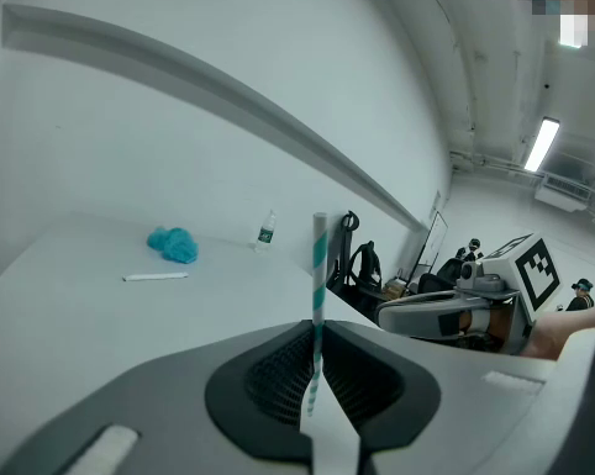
<question>What distance separates the teal-and-white striped straw at (319, 280) from the camera in feet?</question>
<answer>approximately 0.3 ft</answer>
<question>how far away is the teal-and-white striped straw at (319, 280) from pixel (282, 212)
Measure in feet.</question>
<answer>approximately 3.8 ft</answer>
<question>Would pixel (347, 128) be farther from the viewpoint than pixel (469, 158)?</question>
<answer>no</answer>
